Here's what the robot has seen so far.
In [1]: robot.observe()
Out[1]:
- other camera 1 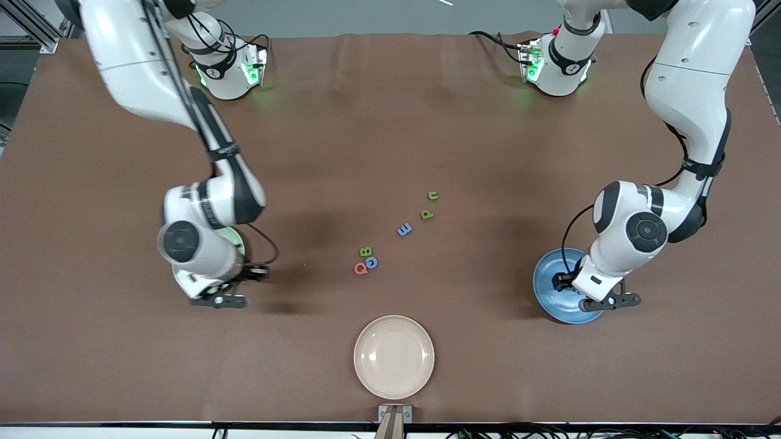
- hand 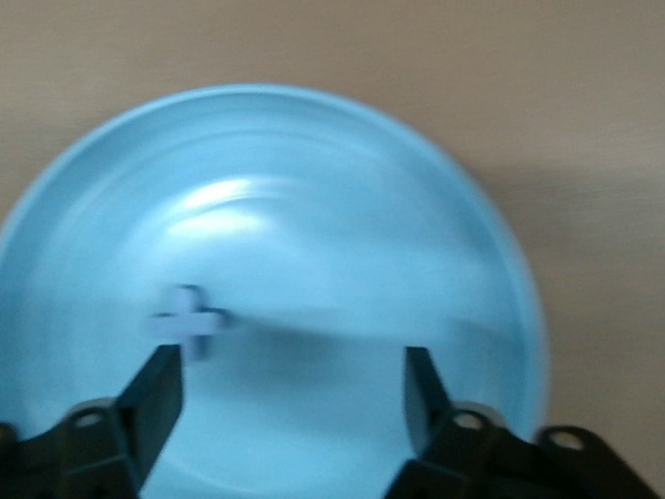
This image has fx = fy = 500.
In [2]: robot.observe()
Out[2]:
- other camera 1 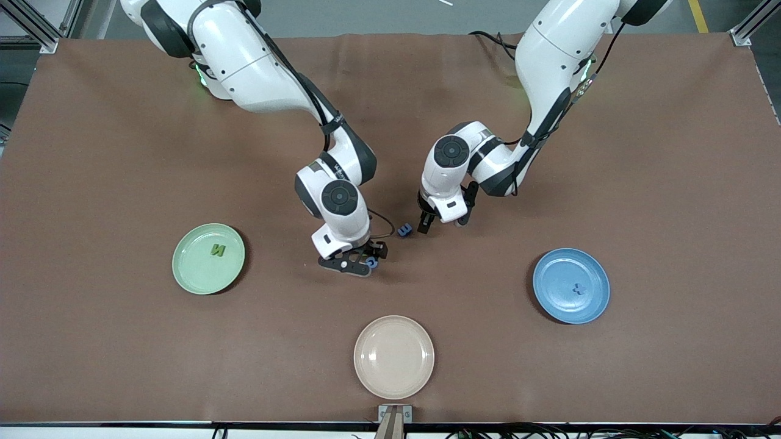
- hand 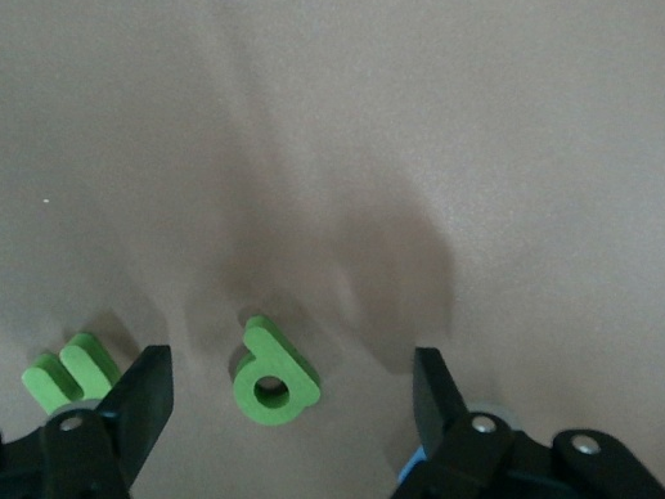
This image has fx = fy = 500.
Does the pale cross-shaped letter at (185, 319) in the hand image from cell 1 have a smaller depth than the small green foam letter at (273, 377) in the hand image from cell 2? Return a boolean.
false
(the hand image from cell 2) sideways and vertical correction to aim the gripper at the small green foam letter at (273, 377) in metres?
0.006 metres to the left, 0.004 metres up
